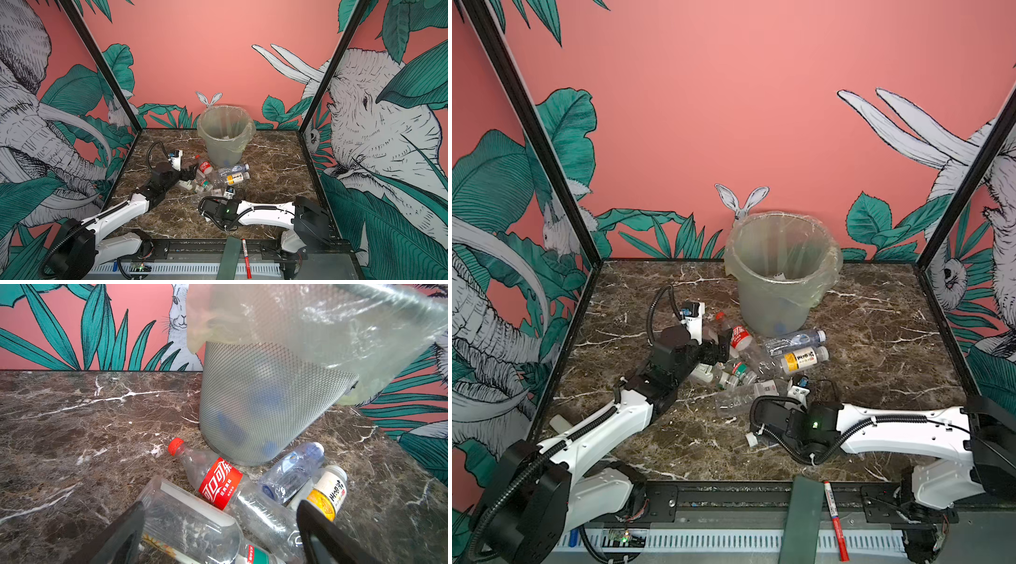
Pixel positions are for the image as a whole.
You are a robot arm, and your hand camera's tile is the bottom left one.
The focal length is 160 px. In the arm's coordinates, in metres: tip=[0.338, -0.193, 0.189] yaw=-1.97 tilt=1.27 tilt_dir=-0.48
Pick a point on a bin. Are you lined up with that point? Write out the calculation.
Bin: pixel (266, 400)
Going straight down, the gripper lands at: (193, 546)
Error right in the image ≈ 0.067 m
Error up in the image ≈ 0.129 m
Image right, in the arm's axes = (cos(yaw), sin(yaw)) = (cos(-1.97), sin(-1.97)) = (-0.389, -0.921)
Image up, in the arm's axes = (-sin(yaw), cos(yaw)) = (0.921, -0.389)
Move = error right * image right + error up * image up = 0.067 * (-0.389, -0.921) + 0.129 * (0.921, -0.389) = (0.093, -0.112) m
Target = tip + move = (0.338, -0.193) + (0.093, -0.112) = (0.431, -0.305) m
Length of the move = sqrt(0.093^2 + (-0.112)^2) = 0.146 m
Lined up (within 0.02 m)? 0.146 >= 0.02, so no
